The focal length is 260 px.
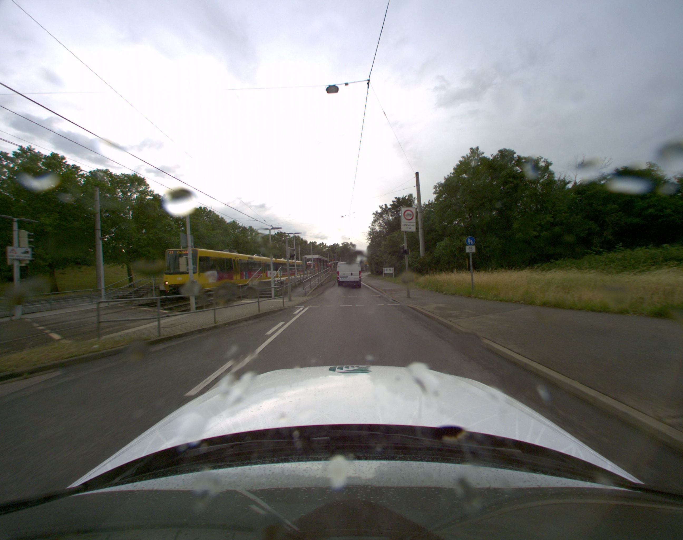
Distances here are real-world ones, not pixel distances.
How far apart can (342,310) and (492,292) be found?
22.0ft

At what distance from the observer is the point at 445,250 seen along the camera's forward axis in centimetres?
2324

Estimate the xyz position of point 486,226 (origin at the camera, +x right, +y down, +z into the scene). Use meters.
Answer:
(15.11, -4.41, 27.57)

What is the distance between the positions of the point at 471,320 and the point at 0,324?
16.0 metres

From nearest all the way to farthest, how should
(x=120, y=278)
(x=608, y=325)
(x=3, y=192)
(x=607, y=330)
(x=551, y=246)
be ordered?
(x=607, y=330) → (x=608, y=325) → (x=551, y=246) → (x=3, y=192) → (x=120, y=278)

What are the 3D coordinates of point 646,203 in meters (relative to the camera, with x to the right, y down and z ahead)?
(20.93, -4.45, 17.81)

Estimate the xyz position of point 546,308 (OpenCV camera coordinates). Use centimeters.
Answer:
(610, 119, 777)

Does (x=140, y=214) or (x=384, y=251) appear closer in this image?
(x=384, y=251)

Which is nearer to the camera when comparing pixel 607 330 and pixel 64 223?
pixel 607 330

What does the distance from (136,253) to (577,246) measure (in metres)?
55.1

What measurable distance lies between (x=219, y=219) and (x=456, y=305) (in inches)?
2413

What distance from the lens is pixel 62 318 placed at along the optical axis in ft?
33.3

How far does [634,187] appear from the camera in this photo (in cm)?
1853

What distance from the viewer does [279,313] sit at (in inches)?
355

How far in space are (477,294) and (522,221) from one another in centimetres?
1439

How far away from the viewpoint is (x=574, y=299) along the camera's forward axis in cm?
802

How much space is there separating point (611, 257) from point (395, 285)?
12.9 m

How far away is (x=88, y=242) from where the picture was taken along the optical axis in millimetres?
34714

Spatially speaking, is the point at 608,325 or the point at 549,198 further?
the point at 549,198

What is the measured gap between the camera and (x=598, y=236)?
19.8m

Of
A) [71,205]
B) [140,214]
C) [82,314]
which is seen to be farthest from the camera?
[140,214]

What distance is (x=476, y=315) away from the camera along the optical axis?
23.2 feet

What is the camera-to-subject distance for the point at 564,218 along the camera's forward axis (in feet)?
64.4
